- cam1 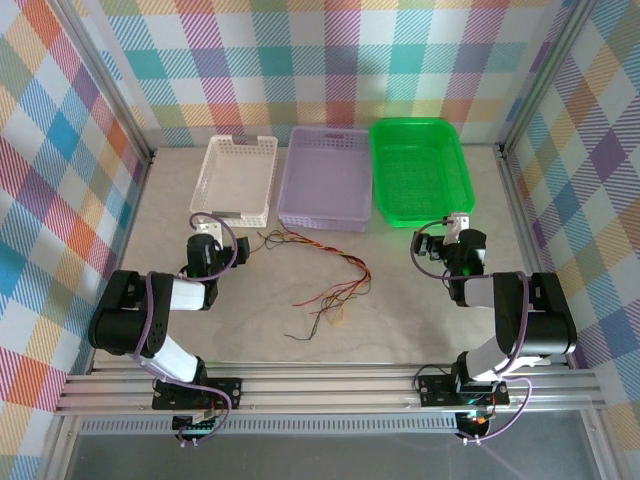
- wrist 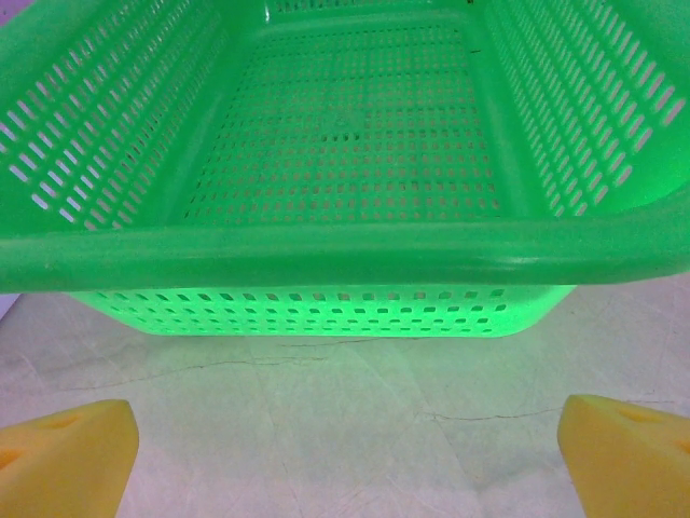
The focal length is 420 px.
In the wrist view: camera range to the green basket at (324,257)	87 mm.
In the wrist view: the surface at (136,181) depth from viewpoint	223 mm.
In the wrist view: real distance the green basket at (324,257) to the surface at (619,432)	63 mm.
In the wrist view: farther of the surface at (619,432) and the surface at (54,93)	The surface at (54,93).
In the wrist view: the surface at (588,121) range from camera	166 mm.
